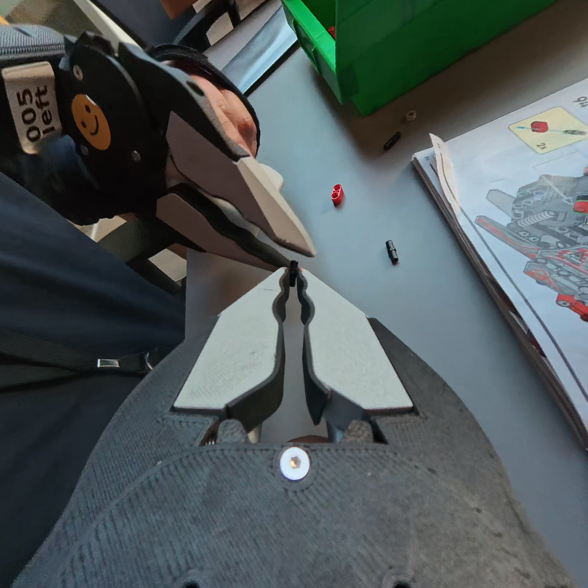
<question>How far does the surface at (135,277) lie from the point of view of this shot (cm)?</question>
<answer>27.8 cm.</answer>
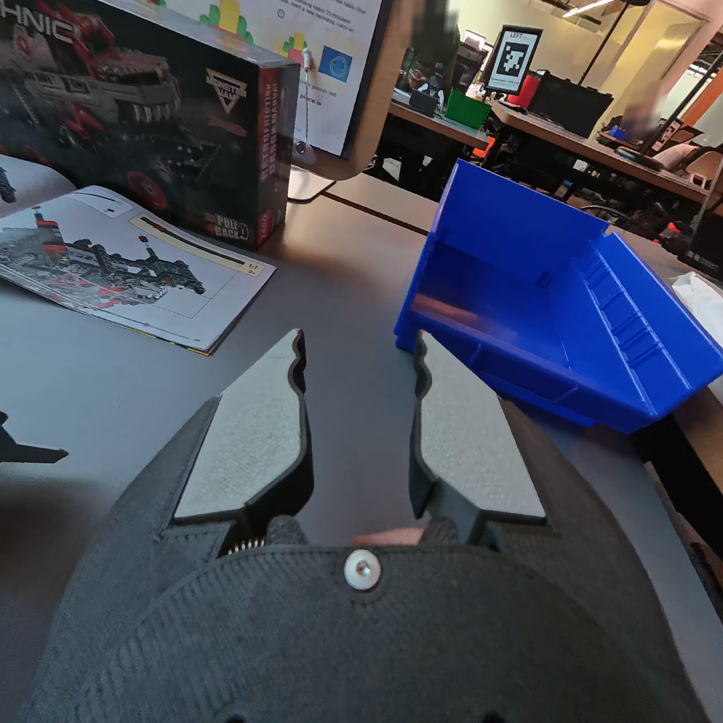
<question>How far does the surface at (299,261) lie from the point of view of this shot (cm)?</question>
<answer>31.8 cm.</answer>
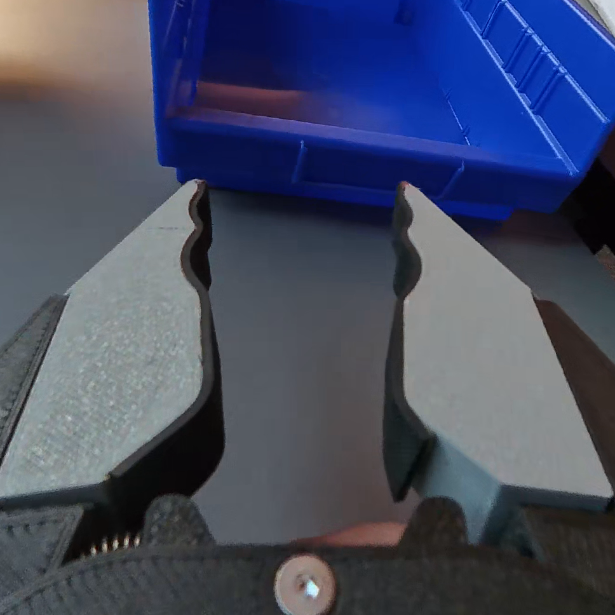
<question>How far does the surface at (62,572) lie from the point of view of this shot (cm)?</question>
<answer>5.5 cm.</answer>
